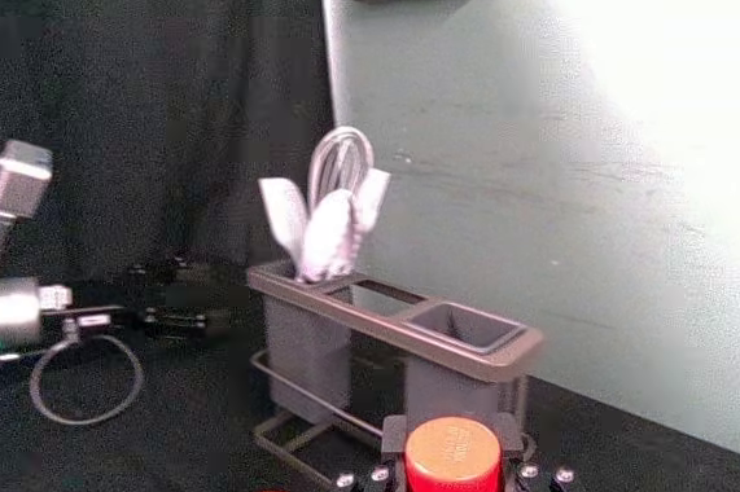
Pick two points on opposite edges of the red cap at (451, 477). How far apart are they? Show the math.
Actual span: about 2.4 cm
Opposite edges: (406, 477), (500, 477)
Span in pixels = 500 - 406 = 94 px
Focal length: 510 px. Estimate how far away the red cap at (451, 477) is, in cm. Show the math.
Distance from the camera = focal length * actual span / span in pixels = 510 * 2.4 / 94 = 13.0 cm
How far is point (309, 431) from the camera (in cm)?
46.4
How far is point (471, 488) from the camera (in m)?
0.126
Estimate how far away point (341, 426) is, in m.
0.472
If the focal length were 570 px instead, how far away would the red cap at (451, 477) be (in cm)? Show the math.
Distance from the camera = focal length * actual span / span in pixels = 570 * 2.4 / 94 = 14.6 cm
